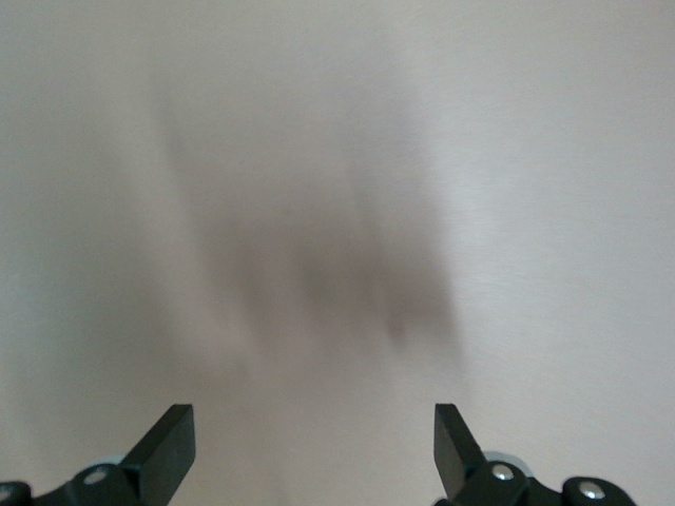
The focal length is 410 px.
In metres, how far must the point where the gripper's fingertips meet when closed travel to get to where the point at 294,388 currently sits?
0.03

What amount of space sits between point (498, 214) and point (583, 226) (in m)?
0.04

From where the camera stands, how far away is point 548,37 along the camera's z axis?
16.5 cm

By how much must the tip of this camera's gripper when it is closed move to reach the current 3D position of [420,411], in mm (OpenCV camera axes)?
(47, 9, 24)

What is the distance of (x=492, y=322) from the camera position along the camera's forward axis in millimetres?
181

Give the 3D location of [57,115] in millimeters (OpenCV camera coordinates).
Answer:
(-124, -62, 178)

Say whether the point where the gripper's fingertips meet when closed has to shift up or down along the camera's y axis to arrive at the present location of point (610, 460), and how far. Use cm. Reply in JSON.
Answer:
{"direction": "down", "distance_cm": 3.2}

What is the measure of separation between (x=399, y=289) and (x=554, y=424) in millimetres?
96

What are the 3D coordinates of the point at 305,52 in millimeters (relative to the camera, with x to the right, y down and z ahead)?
(-15, -86, 169)

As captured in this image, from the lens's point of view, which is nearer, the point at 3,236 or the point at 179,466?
the point at 179,466

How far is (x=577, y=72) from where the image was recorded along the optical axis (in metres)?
0.17

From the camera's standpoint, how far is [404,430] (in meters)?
0.19

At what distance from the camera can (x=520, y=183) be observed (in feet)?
0.57

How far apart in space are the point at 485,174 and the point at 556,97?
42 mm

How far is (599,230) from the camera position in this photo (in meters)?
0.17

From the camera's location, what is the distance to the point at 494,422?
7.40 inches

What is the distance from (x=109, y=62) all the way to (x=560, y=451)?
0.27 meters

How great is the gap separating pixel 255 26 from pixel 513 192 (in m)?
0.13

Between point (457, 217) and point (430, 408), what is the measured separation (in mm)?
88

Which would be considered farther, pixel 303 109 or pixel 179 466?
pixel 303 109

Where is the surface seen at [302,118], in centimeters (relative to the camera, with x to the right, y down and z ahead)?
(-1.6, -5.9, 17.3)

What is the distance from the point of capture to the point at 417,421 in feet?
0.62

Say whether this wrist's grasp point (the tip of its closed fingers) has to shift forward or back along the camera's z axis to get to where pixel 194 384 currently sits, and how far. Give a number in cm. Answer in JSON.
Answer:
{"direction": "forward", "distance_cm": 2.9}

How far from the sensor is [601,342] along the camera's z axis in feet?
0.59
